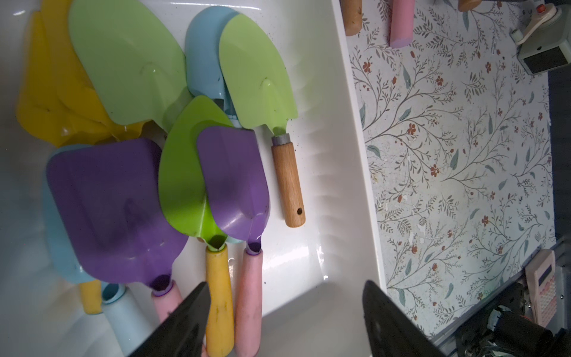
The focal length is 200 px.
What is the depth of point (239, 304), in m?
0.173
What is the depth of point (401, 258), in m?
0.287
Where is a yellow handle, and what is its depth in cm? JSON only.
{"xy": [90, 289], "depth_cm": 14.0}
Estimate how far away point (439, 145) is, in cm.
30.5
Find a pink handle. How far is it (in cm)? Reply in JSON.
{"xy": [248, 304], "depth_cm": 17.2}
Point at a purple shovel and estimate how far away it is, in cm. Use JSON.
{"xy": [229, 153], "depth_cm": 15.2}
